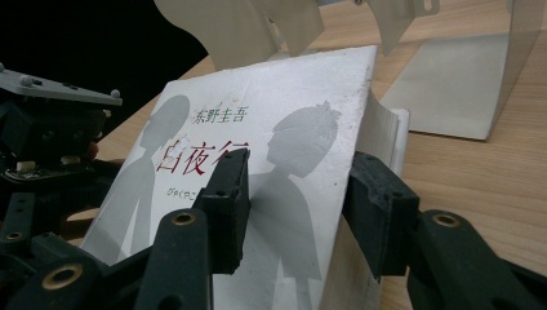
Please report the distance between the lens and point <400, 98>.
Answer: About 23.1 centimeters.
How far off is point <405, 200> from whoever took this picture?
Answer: About 6.7 centimeters.
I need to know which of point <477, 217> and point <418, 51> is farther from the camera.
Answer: Point <418, 51>.
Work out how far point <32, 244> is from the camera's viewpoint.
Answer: About 12.0 centimeters.
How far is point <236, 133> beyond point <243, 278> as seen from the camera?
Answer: About 4.2 centimeters.
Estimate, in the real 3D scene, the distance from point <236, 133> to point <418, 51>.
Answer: About 23.7 centimeters.
